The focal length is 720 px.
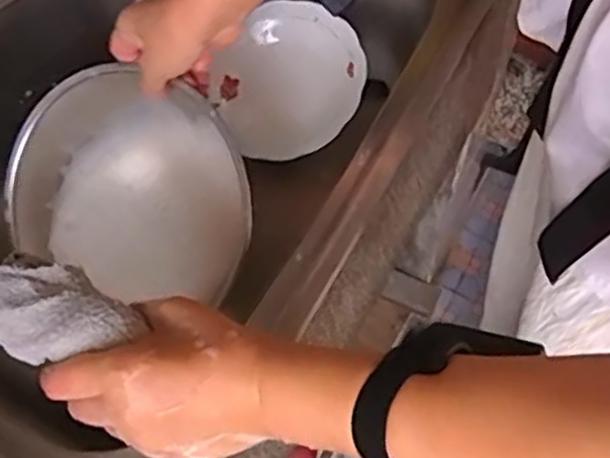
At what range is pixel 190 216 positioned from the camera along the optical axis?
0.695m

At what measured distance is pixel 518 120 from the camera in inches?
33.66

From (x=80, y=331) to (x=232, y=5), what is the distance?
0.819 ft

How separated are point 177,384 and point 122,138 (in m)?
0.340

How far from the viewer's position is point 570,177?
463 mm

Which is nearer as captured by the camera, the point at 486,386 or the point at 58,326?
the point at 486,386

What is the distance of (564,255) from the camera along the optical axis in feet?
1.630

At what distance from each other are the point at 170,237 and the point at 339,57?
9.89 inches

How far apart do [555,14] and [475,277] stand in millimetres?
882

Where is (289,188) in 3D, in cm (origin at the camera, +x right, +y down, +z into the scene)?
(-1.5, -4.0, 70.0)

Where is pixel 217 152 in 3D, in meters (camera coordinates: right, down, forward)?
(-0.083, -0.073, 0.681)

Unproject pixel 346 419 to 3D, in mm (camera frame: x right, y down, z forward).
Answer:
(20, 93, 355)

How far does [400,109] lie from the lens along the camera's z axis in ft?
1.810

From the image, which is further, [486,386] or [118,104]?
[118,104]

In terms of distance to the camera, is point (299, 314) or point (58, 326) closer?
point (58, 326)

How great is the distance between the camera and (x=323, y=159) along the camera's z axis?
706 mm

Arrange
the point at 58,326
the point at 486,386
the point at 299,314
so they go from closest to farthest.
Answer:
the point at 486,386 → the point at 58,326 → the point at 299,314

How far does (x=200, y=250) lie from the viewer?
69.6 centimetres

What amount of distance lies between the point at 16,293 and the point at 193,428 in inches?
5.17

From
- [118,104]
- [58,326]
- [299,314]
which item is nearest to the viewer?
[58,326]

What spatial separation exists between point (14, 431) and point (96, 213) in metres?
0.263

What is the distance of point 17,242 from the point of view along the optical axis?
66.4 centimetres

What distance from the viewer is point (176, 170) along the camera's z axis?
69.0 centimetres
